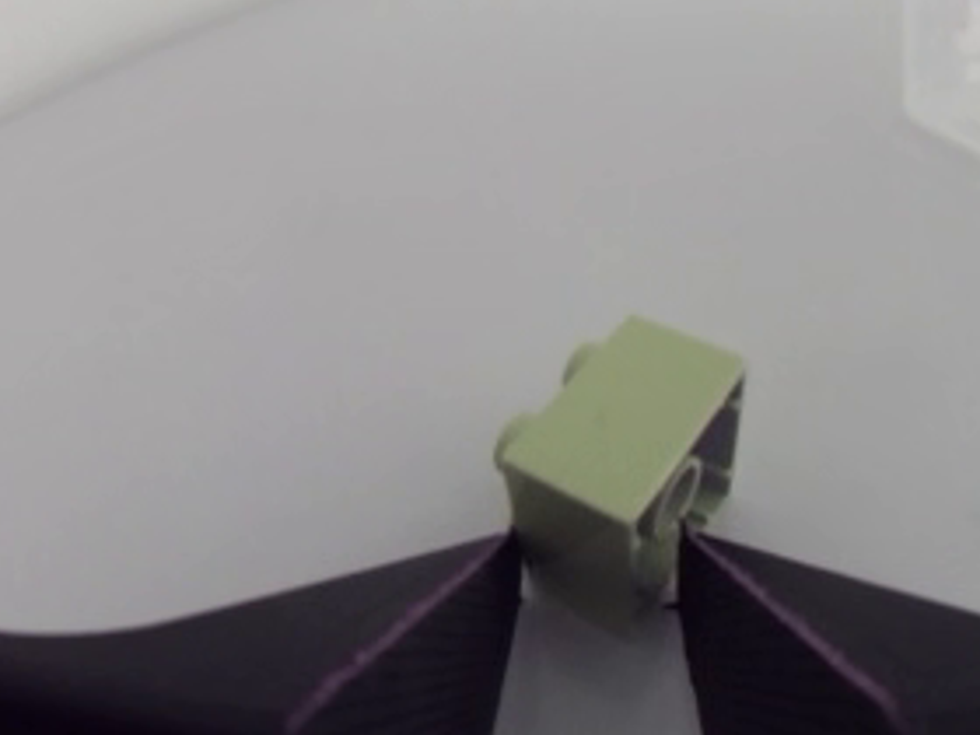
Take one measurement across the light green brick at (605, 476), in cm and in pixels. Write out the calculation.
Physical span ≈ 3.5 cm
Edges: (558, 569), (681, 332)
Span in pixels = √((681 - 558)² + (569 - 332)²) = 267 px
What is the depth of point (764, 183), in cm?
19.6
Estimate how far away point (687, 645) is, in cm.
9.9
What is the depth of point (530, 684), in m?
0.105
